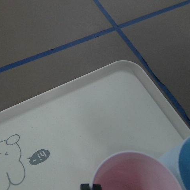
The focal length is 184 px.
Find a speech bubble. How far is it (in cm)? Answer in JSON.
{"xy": [39, 156], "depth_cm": 24.8}
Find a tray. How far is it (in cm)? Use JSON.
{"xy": [69, 102], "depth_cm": 28.4}
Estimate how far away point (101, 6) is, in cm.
38.4
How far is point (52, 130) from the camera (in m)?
0.264
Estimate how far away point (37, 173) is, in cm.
23.9
